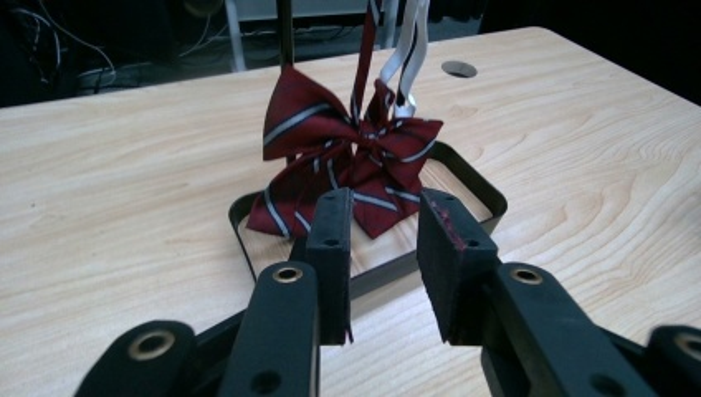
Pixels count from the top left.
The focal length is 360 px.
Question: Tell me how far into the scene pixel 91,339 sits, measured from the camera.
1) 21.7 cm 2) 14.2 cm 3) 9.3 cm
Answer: 1

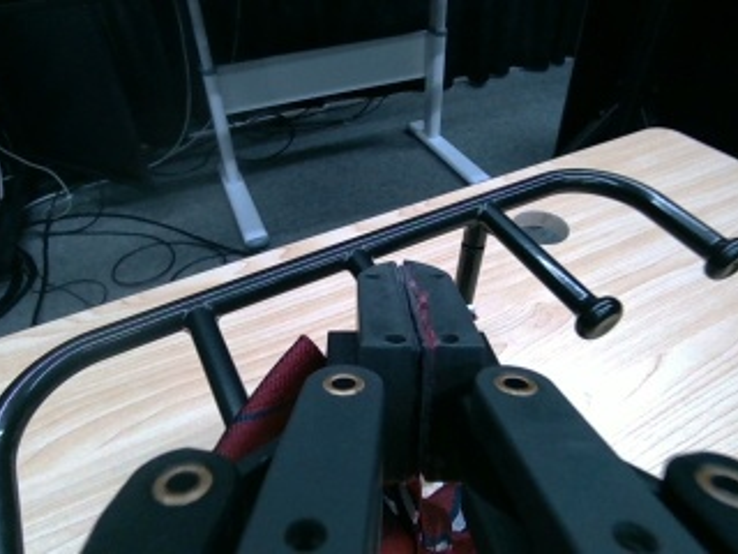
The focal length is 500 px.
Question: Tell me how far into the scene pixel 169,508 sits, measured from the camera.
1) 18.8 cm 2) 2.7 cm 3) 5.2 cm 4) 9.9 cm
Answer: 3

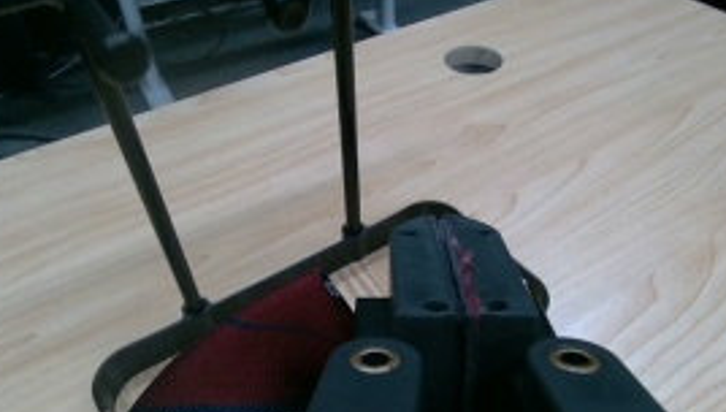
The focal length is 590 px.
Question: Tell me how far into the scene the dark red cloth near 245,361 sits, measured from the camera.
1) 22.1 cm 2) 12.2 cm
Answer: 2

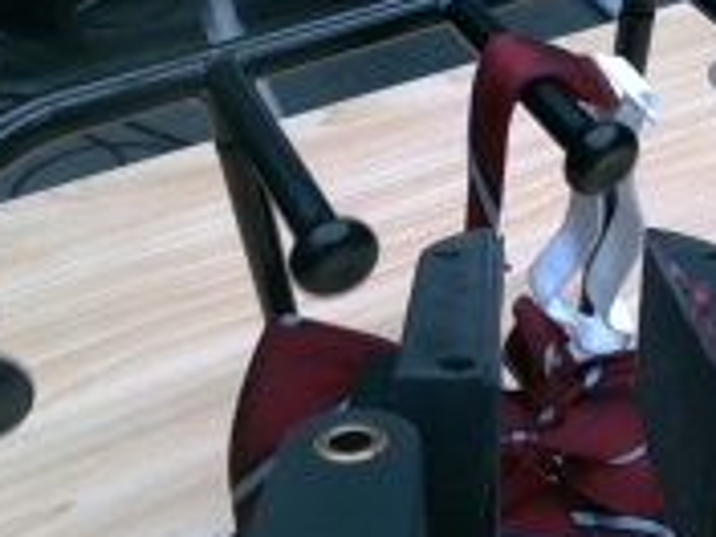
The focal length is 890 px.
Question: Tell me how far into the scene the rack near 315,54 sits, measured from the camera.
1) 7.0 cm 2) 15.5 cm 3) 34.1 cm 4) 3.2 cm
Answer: 2

